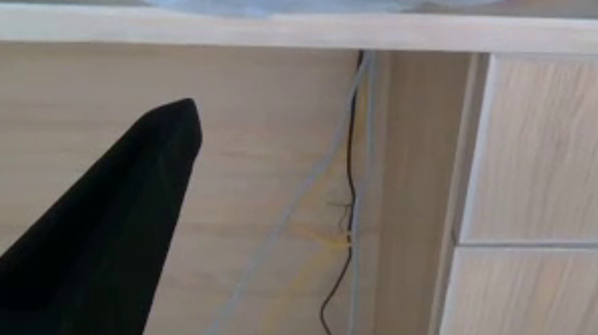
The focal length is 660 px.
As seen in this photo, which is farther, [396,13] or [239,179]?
[239,179]

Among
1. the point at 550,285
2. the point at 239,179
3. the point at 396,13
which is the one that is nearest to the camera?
the point at 396,13

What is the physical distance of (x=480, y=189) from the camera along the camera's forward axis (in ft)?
1.133

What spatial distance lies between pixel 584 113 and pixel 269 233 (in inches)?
29.34

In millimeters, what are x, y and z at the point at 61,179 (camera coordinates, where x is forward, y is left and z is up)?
(984, 336, -17)

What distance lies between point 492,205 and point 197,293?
2.733 feet

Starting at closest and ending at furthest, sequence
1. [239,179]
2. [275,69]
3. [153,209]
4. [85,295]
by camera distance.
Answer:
[85,295]
[153,209]
[275,69]
[239,179]

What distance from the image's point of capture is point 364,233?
99.0 centimetres

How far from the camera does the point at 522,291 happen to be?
1.287 ft

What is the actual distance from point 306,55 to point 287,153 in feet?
0.518

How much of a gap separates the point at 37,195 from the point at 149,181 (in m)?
0.967

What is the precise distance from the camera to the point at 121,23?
0.293 meters

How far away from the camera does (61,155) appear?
95.3cm

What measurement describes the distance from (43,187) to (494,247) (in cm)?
78.5

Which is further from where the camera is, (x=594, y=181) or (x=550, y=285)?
(x=550, y=285)

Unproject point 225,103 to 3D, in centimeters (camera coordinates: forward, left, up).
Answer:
(87.4, 9.8, 8.3)

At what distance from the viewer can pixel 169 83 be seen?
865 mm

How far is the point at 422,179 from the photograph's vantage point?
0.485m

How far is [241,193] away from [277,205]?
2.17 inches

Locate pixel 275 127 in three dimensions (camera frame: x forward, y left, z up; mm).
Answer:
(891, 34, 53)

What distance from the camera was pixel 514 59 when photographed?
29.4 centimetres

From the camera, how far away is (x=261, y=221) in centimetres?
100.2

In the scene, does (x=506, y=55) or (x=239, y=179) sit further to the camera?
(x=239, y=179)
